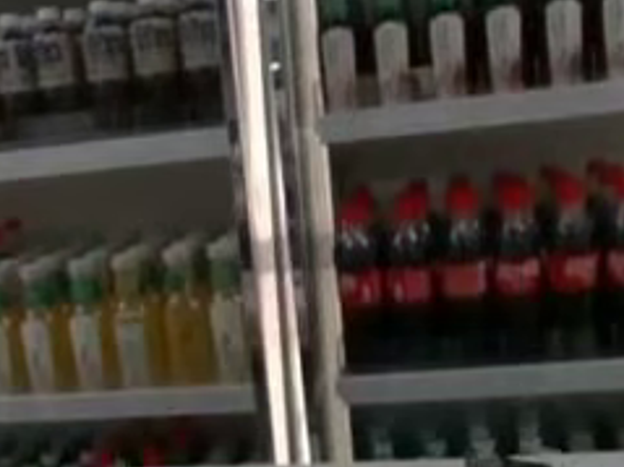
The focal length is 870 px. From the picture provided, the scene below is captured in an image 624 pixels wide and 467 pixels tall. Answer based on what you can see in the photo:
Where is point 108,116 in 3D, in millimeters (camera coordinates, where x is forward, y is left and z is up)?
(1273, 300, 171)

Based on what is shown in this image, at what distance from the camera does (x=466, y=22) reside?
1.193m

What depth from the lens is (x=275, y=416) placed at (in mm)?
1098

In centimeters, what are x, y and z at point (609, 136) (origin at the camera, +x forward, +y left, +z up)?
(144.3, -48.3, 15.5)

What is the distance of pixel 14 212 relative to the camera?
1.589 meters

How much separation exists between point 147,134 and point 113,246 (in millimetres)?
253

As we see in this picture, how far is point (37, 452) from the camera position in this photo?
4.763 ft

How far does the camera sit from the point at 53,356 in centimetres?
125.8

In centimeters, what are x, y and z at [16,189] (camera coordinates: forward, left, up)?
(158.4, 54.5, 8.1)

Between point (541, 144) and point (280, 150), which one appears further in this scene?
point (541, 144)

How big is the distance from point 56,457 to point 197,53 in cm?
69.6

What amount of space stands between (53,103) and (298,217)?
42.9 cm

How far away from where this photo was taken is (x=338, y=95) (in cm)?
120.1

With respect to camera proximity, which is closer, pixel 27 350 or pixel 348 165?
pixel 27 350

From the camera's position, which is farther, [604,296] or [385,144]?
[385,144]

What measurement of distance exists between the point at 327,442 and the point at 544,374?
0.303 metres

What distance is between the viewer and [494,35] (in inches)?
46.13

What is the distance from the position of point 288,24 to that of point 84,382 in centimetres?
58.5

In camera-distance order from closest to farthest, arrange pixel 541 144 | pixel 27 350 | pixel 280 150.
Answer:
pixel 280 150 → pixel 27 350 → pixel 541 144

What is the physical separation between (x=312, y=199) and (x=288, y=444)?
1.068 ft

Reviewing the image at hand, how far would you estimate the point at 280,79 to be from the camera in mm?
1134

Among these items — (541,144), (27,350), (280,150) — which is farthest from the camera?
(541,144)

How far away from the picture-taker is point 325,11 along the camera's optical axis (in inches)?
47.11
